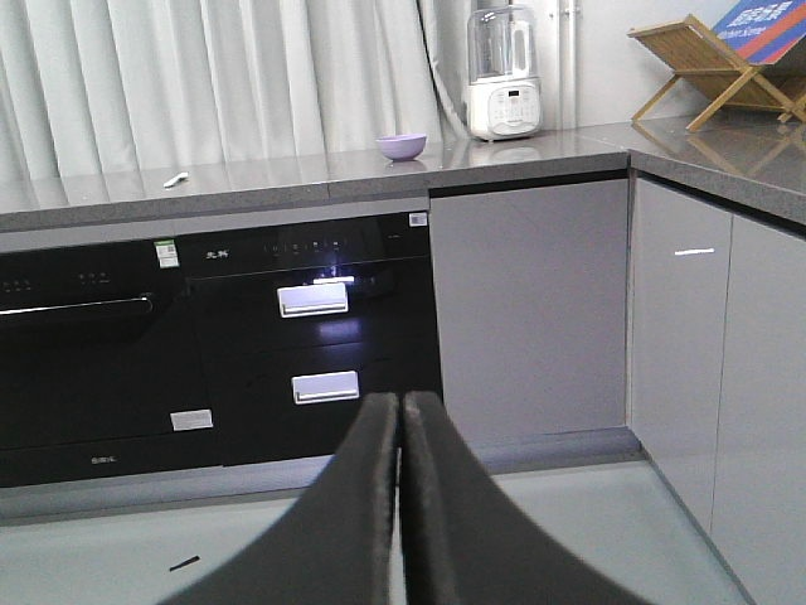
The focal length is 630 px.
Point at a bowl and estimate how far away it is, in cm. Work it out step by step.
Location: (401, 148)
Opposite edges: (380, 150), (425, 146)
Span in pixels = sqrt((425 - 380)^2 + (150 - 146)^2) = 45 px
True span ≈ 11.7 cm
Distance from the camera = focal length * true span / span in pixels = 630 * 11.7 / 45 = 163.8 cm
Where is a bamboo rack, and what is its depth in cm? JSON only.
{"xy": [705, 64], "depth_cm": 165.5}
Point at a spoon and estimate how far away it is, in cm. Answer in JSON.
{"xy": [174, 180], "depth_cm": 163.4}
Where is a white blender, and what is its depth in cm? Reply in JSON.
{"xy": [503, 76], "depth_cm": 184.0}
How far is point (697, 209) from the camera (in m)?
1.16
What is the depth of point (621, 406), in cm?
165.9
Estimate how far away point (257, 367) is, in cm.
158.4
